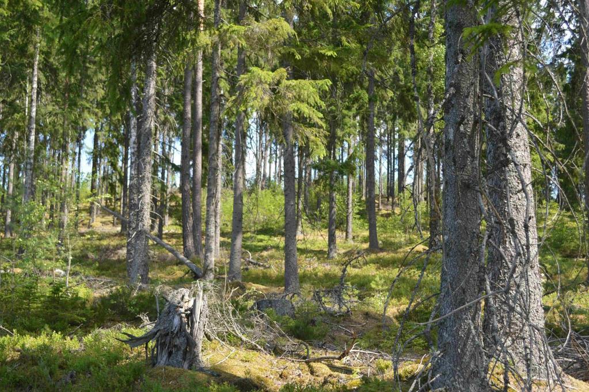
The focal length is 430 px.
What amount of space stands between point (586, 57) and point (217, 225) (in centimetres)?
1649

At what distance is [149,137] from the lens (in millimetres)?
10836

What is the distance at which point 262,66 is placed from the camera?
1158 centimetres

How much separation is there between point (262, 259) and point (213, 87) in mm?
8905

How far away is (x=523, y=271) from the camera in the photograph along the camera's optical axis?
2.47 metres

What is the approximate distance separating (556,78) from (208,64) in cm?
1761

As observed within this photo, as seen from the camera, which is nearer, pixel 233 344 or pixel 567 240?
pixel 233 344

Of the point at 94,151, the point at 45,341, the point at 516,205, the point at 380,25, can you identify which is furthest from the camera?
the point at 94,151

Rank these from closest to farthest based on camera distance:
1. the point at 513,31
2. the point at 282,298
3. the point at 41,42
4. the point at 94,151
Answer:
the point at 513,31 < the point at 282,298 < the point at 41,42 < the point at 94,151

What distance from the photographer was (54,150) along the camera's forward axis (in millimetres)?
26922

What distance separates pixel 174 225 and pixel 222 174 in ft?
55.9

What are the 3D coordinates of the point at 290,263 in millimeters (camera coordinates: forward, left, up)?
(11789, 111, -1841)

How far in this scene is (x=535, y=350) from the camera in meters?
5.20

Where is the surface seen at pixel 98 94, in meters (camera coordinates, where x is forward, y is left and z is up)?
(24.52, 11.17, 5.80)

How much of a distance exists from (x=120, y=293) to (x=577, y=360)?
26.6 feet

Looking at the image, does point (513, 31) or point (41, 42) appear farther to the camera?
point (41, 42)

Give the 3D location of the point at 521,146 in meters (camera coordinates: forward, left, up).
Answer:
(5.56, -2.94, 0.64)

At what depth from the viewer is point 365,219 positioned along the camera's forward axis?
2859cm

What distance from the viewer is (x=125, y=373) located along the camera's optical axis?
220 inches

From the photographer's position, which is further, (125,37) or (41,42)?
(41,42)

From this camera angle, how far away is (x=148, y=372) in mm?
5699

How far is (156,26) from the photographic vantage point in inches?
319

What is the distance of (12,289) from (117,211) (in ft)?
94.6
